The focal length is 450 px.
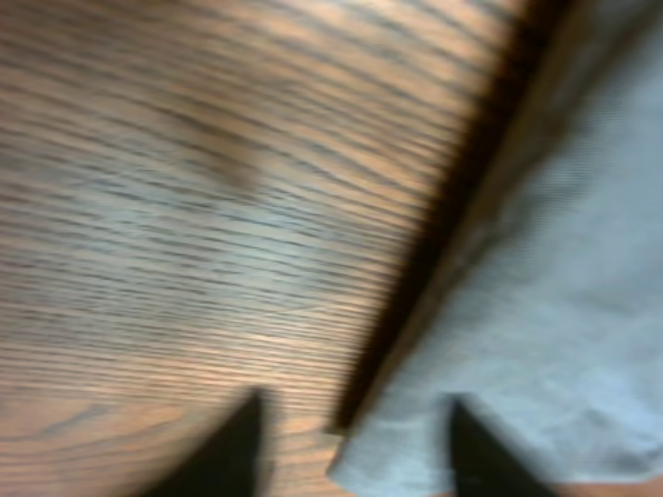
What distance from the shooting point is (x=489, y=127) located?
0.11m

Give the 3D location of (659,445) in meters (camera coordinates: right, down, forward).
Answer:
(0.169, 0.102, 0.219)

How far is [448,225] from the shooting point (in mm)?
128

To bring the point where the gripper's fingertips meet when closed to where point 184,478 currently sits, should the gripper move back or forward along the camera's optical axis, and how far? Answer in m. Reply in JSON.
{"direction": "back", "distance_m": 0.036}

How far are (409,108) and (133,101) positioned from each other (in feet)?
0.20

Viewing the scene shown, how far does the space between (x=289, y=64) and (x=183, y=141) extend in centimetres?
2.9

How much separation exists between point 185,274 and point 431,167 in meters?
0.07

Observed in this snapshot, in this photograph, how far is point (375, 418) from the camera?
17.1cm

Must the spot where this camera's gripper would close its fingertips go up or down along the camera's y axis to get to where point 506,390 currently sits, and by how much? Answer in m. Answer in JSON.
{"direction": "down", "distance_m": 0.021}

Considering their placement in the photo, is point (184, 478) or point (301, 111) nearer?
point (184, 478)

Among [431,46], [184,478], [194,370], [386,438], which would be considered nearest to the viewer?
[184,478]

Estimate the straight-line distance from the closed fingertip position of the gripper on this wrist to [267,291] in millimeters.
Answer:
49

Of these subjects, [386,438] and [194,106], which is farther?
[386,438]

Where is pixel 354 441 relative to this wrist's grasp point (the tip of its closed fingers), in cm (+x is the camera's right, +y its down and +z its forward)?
(0.4, 4.5, 8.8)

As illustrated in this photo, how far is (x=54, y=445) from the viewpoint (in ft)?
0.54

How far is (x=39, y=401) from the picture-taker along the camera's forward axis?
0.484ft

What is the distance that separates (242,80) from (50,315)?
0.279 feet

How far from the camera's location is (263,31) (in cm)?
8.9

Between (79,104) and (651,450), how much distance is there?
286 mm

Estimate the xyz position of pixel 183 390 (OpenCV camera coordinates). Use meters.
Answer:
(-0.050, 0.048, 0.155)

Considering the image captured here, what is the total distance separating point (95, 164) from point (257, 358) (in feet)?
0.26

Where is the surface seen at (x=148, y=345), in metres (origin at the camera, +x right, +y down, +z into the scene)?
(-0.055, 0.030, 0.140)

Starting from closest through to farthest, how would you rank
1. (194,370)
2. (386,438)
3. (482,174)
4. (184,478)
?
(184,478) < (482,174) < (194,370) < (386,438)

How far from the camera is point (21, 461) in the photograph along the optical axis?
167mm

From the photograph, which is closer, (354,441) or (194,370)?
(194,370)

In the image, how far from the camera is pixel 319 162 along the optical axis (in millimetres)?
109

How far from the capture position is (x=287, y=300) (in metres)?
0.14
